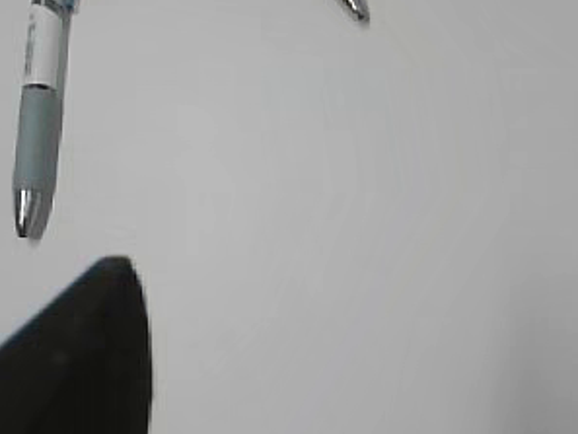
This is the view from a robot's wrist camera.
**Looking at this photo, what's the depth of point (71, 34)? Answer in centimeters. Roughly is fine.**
around 37 centimeters

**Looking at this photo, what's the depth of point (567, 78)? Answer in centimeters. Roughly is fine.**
around 33 centimeters

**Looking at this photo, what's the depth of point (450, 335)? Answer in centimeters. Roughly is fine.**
around 32 centimeters

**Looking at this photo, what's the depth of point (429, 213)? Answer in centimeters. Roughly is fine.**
around 33 centimeters

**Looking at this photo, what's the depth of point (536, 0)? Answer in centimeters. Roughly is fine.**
around 34 centimeters

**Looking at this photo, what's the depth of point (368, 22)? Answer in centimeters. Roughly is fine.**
around 35 centimeters

